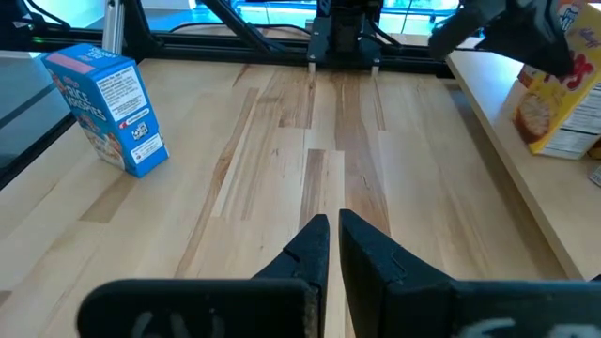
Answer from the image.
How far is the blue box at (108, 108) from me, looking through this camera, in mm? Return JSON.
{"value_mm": 272}
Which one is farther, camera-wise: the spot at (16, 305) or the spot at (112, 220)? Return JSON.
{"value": "spot at (112, 220)"}
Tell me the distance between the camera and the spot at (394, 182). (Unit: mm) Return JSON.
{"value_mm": 341}
